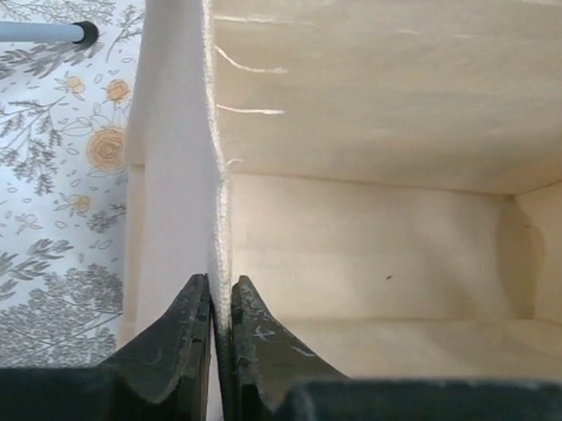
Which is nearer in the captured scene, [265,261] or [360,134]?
[360,134]

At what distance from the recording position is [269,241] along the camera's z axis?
362mm

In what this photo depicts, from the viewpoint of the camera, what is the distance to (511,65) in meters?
0.23

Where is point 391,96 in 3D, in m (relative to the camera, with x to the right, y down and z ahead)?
(0.052, -0.055, 0.251)

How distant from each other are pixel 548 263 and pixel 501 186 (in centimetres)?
6.6

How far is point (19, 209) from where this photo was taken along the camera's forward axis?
0.38m

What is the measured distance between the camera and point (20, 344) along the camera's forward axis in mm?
351

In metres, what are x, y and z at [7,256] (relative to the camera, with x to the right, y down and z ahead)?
(-0.209, 0.035, 0.368)

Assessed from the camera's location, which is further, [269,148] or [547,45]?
[269,148]

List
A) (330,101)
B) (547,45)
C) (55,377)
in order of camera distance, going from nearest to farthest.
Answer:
(55,377) → (547,45) → (330,101)

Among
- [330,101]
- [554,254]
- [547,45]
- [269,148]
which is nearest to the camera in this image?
[547,45]

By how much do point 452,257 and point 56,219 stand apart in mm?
304

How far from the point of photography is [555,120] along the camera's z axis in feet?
0.92

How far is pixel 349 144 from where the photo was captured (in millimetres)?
313

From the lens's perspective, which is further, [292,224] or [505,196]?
[505,196]

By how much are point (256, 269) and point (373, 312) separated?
90 millimetres

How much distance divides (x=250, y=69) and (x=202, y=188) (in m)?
0.10

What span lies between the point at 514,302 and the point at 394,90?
0.743ft

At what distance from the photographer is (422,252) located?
388mm

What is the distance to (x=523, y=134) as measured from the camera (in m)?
0.30

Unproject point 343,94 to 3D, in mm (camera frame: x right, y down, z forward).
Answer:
(29, -55, 248)

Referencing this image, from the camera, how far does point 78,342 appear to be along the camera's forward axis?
359 millimetres

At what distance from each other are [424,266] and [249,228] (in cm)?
13.3
